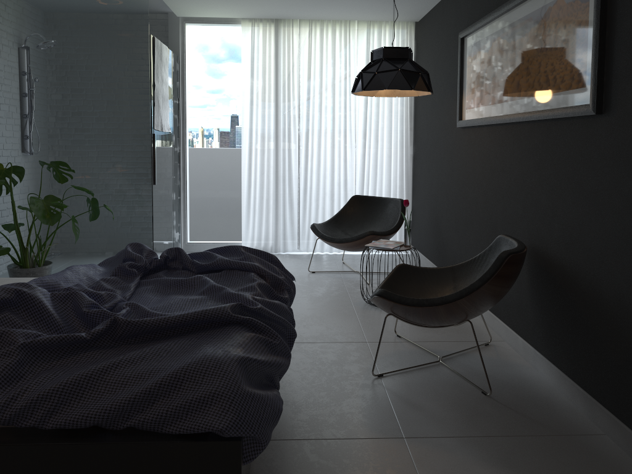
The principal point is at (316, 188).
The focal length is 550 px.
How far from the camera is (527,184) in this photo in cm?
306

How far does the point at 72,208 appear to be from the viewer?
15.3 feet

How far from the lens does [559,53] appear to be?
269cm

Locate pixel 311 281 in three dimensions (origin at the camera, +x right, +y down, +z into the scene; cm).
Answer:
(-4, 81, 474)

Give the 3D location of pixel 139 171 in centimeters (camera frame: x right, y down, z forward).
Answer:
(-151, -14, 466)

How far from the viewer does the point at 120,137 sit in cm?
463

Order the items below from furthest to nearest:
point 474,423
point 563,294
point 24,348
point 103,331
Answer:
point 563,294 > point 474,423 > point 103,331 > point 24,348

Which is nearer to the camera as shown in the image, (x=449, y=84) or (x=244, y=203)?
(x=449, y=84)

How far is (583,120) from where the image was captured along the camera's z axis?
8.14 feet

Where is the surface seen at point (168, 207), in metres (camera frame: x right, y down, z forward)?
(-1.44, 0.18, 5.30)

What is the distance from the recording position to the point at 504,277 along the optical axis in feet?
8.61

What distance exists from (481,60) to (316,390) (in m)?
2.47

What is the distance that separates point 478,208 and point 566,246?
124 cm

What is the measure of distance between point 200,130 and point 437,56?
2.59 metres

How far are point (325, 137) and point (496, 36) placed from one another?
2.59m

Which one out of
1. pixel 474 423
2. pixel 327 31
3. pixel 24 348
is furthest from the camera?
pixel 327 31

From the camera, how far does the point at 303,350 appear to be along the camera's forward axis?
10.4 feet

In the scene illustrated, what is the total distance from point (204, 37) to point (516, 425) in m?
4.81

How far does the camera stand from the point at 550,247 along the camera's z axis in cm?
278

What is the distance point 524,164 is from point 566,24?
81 centimetres

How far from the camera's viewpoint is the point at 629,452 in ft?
6.94

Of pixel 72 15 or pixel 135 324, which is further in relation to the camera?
pixel 72 15

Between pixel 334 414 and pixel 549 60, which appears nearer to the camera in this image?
pixel 334 414
